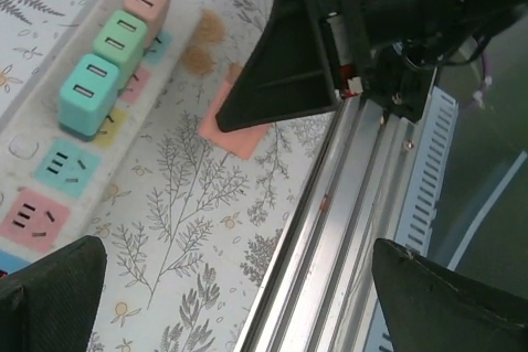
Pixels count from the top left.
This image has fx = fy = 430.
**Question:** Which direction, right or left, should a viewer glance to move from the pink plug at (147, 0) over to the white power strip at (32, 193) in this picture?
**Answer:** Left

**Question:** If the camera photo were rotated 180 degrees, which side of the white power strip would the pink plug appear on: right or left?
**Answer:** Left

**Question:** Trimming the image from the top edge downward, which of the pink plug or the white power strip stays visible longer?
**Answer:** The white power strip

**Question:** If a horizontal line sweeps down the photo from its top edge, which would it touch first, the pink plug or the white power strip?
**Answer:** The pink plug

